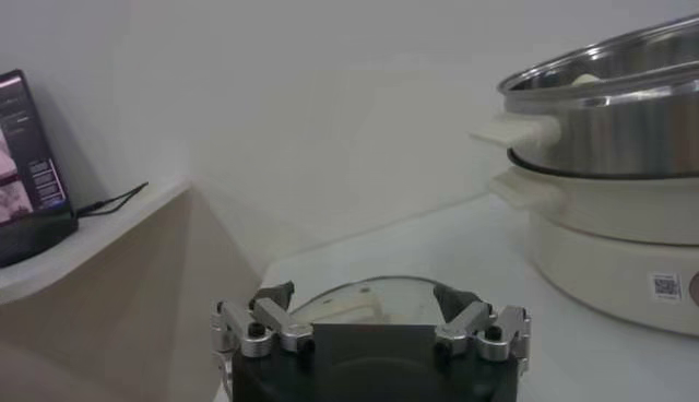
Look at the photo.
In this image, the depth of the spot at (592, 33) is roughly 57.4 cm.
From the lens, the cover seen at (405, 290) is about 48.0 cm away.
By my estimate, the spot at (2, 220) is 59.5 cm from the camera.
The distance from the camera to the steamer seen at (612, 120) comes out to 25.2 cm.
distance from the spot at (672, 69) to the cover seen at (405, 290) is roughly 35.1 cm
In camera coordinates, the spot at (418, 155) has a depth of 64.4 cm.
